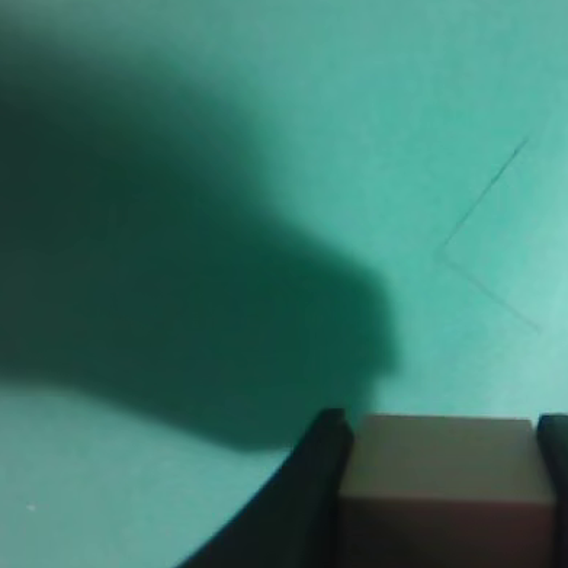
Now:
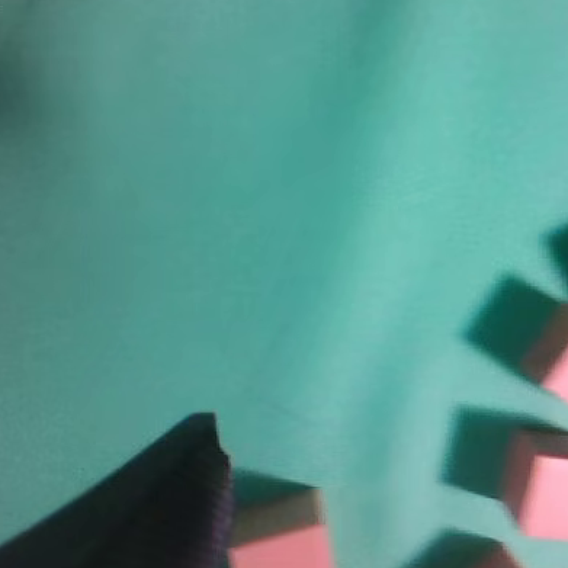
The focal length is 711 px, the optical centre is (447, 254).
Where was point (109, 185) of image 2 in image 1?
out of view
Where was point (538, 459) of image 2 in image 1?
out of view
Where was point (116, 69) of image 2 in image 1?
out of view
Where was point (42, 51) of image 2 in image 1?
out of view
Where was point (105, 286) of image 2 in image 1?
[237, 38]
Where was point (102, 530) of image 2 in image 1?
on the gripper
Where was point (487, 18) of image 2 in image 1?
out of view
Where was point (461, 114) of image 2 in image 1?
out of view
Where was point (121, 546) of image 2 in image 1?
on the gripper
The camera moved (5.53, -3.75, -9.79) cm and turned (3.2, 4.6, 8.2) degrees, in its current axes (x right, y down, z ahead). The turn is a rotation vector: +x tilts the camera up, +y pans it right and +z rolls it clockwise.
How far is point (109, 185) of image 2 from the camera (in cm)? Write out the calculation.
In image 1: out of view, so can't triangulate
Depth by eye: about 23.1 cm
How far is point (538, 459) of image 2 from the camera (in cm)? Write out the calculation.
In image 1: out of view, so can't triangulate
Depth by eye: about 24.4 cm
